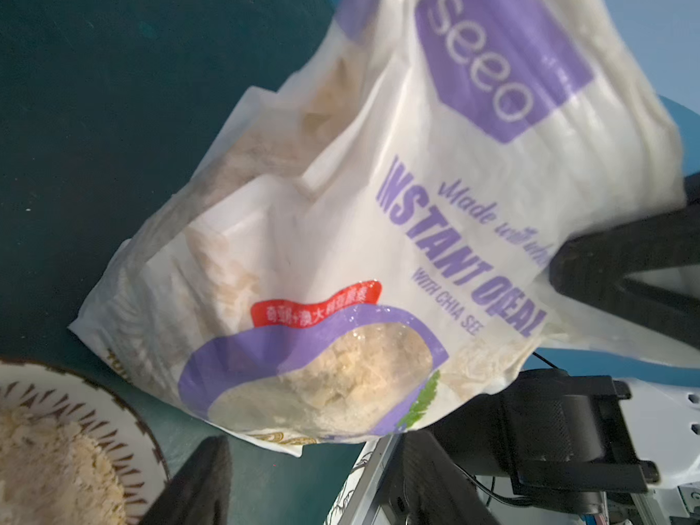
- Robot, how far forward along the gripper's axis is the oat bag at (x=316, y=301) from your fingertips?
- 1.5 cm.
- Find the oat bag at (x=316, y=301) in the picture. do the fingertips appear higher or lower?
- Lower.
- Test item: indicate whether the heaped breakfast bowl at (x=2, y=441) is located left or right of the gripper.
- Left.
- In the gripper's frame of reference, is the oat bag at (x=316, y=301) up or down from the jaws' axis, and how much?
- Up: 3.1 cm.
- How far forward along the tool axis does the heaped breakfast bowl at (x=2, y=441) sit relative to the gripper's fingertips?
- 0.5 cm.
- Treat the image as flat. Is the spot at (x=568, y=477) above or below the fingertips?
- Below.
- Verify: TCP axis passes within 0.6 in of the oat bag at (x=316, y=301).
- No.
